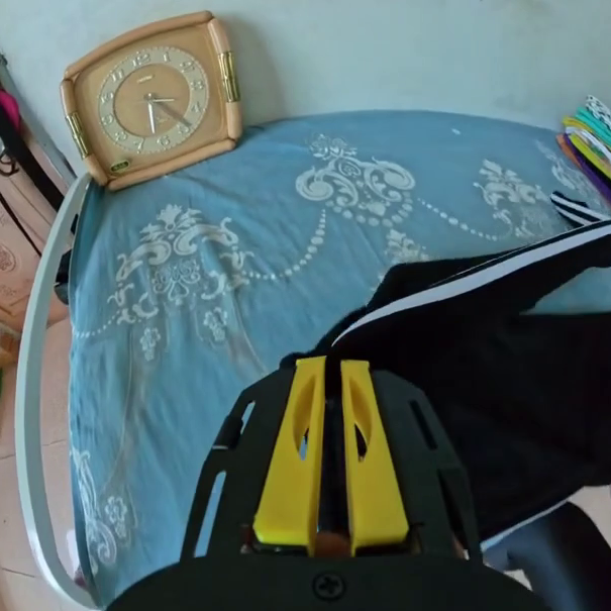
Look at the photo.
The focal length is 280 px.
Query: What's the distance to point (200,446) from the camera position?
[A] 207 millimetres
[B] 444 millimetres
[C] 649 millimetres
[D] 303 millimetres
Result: D
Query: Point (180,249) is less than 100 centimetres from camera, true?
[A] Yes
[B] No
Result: A
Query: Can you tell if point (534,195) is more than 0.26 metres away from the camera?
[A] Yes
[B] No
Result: A
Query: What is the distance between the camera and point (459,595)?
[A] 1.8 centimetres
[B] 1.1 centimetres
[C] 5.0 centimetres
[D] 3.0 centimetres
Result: D
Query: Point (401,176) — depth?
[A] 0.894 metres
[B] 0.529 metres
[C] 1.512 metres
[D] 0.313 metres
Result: B
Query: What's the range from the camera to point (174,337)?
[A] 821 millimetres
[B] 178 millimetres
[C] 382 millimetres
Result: C
